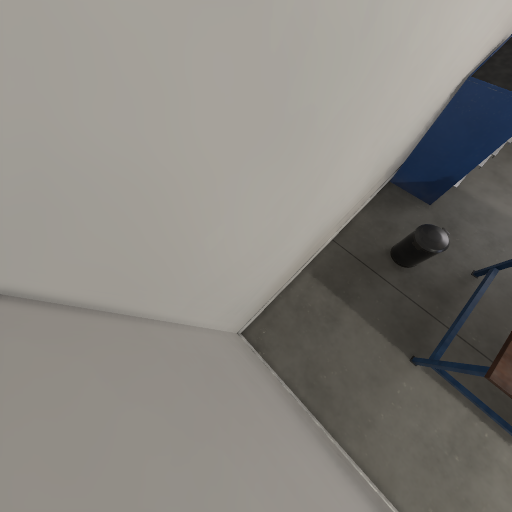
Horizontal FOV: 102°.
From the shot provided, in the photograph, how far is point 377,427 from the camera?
1466 mm

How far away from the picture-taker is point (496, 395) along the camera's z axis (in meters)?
1.487

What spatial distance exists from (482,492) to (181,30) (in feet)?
8.323

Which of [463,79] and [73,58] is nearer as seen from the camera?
[73,58]

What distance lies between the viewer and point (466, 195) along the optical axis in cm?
211.2

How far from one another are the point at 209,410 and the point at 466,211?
9.303ft

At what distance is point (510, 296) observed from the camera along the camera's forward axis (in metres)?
1.727

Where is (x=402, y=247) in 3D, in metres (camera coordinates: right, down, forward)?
(1.251, -0.073, 1.758)

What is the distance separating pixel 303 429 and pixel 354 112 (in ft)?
4.013

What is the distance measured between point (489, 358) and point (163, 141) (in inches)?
98.09

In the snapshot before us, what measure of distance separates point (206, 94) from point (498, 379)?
1467mm

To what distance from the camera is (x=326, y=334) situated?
5.626 feet

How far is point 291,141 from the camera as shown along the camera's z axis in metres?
0.412

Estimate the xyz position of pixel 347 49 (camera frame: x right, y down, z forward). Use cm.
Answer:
(15.5, -35.0, 34.9)

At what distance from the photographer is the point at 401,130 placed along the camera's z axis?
3.516ft

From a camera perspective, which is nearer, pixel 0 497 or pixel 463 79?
pixel 0 497

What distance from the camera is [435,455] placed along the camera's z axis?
139.0cm

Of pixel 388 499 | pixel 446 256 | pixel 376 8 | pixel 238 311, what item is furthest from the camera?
pixel 446 256

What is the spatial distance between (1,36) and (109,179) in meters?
0.107

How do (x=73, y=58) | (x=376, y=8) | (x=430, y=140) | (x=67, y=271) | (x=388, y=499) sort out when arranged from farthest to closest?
(x=430, y=140) → (x=388, y=499) → (x=376, y=8) → (x=67, y=271) → (x=73, y=58)

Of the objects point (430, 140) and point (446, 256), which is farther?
point (446, 256)

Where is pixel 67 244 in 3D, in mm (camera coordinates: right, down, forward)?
(-210, -13, 229)

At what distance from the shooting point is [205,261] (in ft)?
1.596
